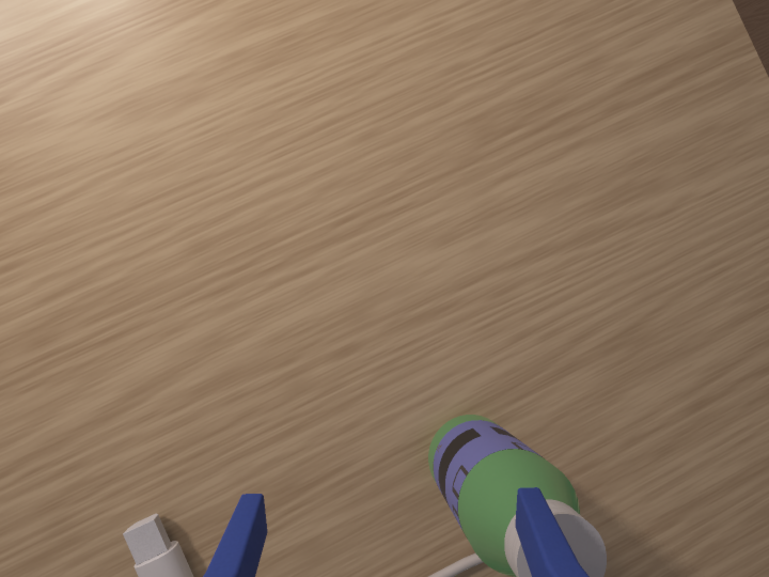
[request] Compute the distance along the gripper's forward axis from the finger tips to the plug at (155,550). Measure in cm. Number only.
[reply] 7.6
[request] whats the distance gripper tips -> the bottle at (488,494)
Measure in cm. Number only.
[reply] 5.2
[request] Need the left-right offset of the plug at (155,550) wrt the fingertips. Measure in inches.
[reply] left: 4.5
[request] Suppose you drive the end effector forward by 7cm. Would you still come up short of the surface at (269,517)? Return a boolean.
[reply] true
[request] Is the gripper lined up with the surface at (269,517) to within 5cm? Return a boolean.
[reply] false
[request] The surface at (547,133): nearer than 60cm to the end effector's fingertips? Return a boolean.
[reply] true
